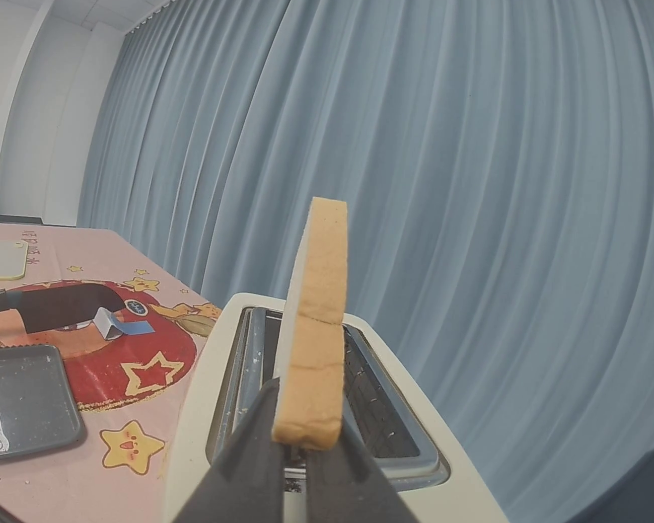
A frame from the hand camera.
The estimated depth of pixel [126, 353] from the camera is 0.28 metres.
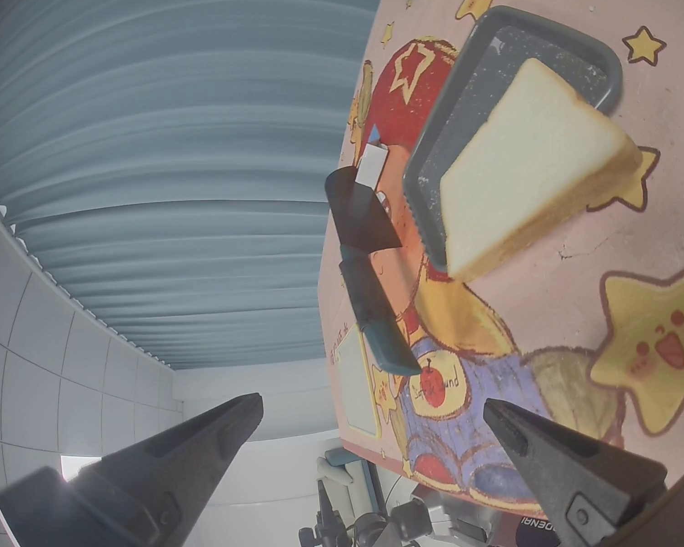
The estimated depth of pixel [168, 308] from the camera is 1.80 metres.
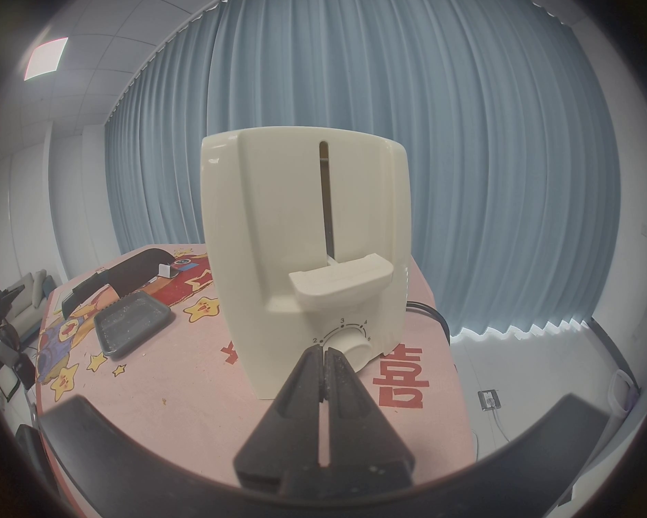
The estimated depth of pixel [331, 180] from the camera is 0.08 metres.
